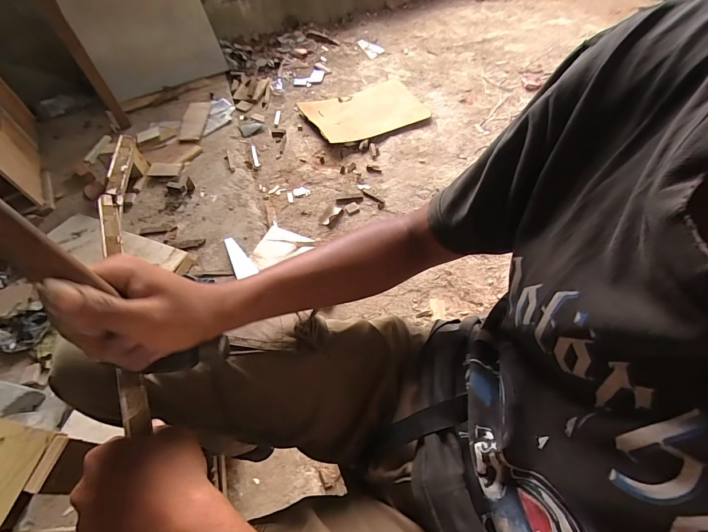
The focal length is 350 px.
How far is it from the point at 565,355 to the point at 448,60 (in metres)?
2.101

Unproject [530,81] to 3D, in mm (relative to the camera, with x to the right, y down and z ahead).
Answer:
(912, -951, 1800)

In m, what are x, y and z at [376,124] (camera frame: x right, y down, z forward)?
(0.111, -0.692, 1.708)

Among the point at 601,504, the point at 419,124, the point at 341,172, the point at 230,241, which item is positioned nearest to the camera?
the point at 601,504

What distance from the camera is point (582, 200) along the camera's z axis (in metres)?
0.229

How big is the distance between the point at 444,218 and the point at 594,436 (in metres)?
0.216

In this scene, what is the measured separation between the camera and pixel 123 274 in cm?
24.0

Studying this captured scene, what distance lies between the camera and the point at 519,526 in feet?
0.894

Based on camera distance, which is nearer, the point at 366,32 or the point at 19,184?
the point at 19,184

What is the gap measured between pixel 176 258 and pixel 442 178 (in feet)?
3.512

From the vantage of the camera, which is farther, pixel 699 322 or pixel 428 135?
pixel 428 135

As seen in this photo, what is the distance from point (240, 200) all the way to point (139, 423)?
1182mm

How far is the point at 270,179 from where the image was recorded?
57.89 inches

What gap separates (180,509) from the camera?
21.3 centimetres

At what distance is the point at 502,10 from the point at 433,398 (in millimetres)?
2728

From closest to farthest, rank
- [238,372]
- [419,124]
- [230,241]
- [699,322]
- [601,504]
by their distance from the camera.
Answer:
[699,322] < [601,504] < [238,372] < [230,241] < [419,124]

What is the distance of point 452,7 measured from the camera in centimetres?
224.4

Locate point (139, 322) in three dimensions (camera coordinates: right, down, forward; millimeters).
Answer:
(-140, 37, 227)

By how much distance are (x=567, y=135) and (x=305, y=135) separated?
5.039 feet

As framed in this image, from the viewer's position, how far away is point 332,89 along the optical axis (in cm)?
182.0

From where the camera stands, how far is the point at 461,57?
6.386 feet

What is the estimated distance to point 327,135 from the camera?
1591mm
